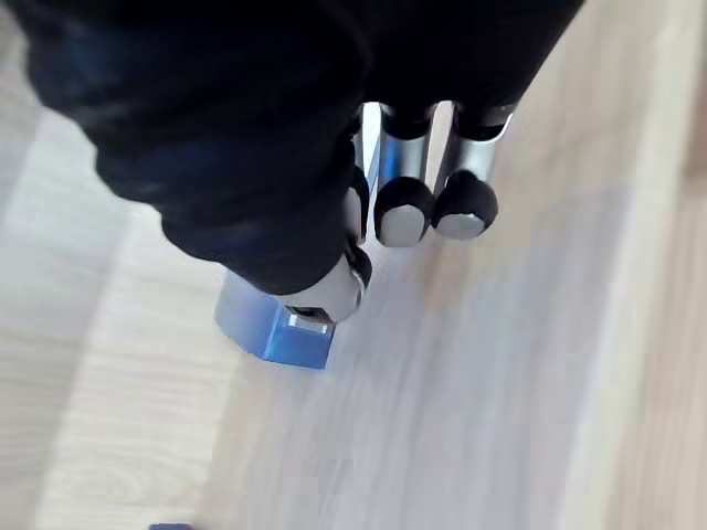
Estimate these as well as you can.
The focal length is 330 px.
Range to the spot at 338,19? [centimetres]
4.7 centimetres.

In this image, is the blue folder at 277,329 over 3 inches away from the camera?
Yes.

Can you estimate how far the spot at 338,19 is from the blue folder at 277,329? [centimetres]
15.7 centimetres.

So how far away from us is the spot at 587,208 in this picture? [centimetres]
11.1 centimetres.

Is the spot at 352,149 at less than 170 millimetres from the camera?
Yes.

